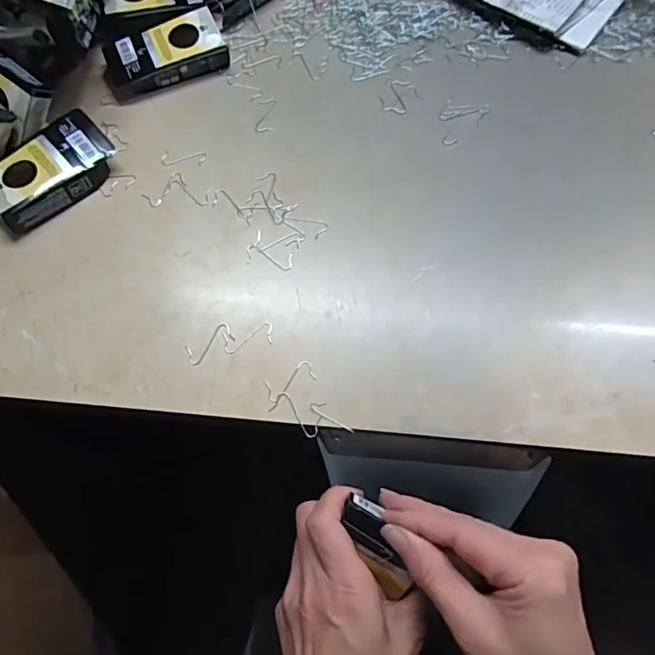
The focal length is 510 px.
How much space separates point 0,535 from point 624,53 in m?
0.65

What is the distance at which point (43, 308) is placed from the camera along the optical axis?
1.170 feet

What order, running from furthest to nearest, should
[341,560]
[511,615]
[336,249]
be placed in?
1. [336,249]
2. [341,560]
3. [511,615]

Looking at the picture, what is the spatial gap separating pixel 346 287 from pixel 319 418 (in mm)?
96

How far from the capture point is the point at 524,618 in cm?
23.5

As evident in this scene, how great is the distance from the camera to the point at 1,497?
40.1cm

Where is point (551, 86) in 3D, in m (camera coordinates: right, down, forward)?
(0.188, -0.203, 0.443)

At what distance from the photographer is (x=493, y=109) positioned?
42.8 cm

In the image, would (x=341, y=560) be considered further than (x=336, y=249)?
No

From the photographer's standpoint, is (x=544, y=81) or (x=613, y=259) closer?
(x=613, y=259)

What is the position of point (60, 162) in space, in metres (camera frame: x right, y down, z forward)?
(-0.203, -0.125, 0.376)

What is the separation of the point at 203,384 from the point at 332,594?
0.15 meters

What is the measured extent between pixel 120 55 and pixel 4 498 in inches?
15.09

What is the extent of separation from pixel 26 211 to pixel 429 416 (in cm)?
32.6

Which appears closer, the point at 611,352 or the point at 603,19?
the point at 611,352

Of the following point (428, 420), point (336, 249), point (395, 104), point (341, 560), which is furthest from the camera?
point (395, 104)

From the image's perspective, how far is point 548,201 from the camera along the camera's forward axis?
15.73 inches

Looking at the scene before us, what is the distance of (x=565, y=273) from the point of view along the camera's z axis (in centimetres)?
37.5

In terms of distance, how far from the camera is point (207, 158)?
406 millimetres

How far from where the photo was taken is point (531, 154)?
0.41m

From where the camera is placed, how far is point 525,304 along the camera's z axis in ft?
1.20

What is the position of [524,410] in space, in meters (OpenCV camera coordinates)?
(0.126, 0.053, 0.337)

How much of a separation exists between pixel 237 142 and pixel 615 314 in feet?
1.02
